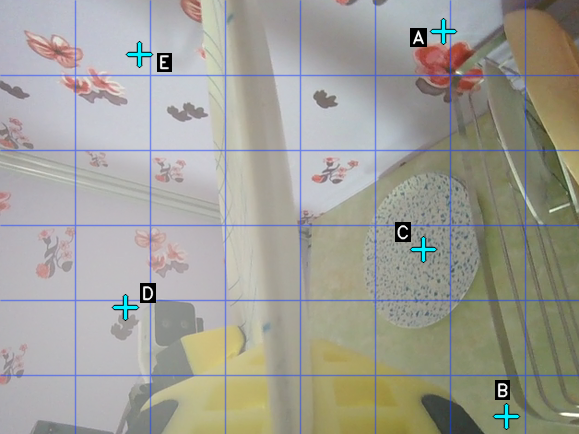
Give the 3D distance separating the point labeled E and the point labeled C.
About 51.0 centimetres.
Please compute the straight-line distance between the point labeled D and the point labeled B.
About 70.4 centimetres.
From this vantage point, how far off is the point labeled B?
About 41.1 centimetres.
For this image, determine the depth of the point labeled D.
About 77.0 centimetres.
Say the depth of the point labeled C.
About 56.8 centimetres.
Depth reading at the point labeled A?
About 42.7 centimetres.
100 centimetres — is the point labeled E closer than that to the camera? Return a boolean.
True
